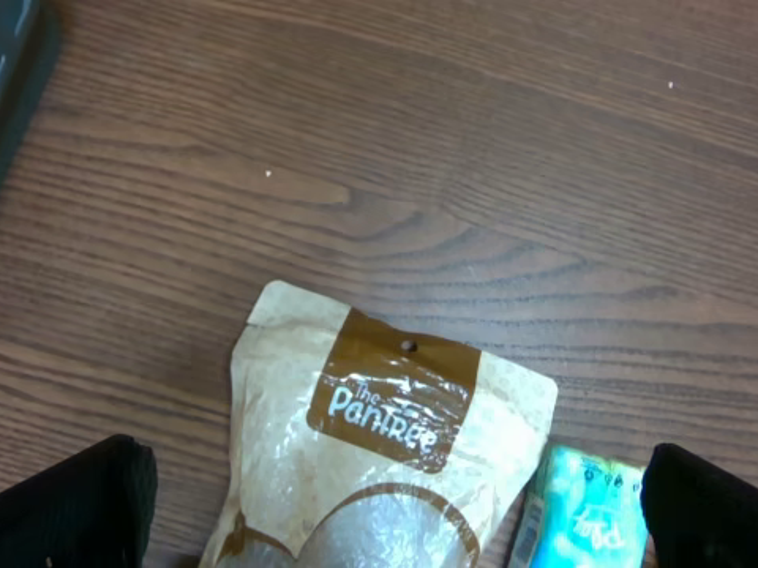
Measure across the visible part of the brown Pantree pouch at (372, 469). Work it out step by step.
Actual size ≈ 13.4 cm
Edge pixels: (231, 420), (504, 515)
Size in pixels = √((504 − 231)² + (515 − 420)²) = 289 px
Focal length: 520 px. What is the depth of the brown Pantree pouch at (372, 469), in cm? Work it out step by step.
Depth = focal length × actual size ÷ size in pixels = 520 × 13.4 ÷ 289 = 24.1 cm
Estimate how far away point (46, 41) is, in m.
0.255
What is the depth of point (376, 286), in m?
0.266
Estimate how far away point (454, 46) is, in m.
0.293
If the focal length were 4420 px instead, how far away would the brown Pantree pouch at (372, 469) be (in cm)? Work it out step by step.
Depth = focal length × actual size ÷ size in pixels = 4420 × 13.4 ÷ 289 = 204.9 cm
